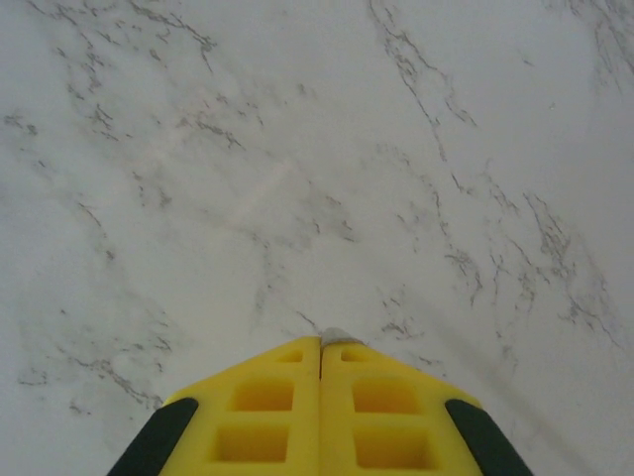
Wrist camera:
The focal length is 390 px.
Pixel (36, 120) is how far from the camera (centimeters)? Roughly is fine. about 11 centimeters
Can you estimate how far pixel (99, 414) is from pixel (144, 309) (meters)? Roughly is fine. about 0.03 meters
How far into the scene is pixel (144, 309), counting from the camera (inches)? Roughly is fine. about 5 inches
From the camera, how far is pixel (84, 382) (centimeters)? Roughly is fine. about 11 centimeters
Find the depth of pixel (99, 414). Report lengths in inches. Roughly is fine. about 4 inches
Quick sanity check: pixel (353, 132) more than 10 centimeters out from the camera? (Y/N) Y
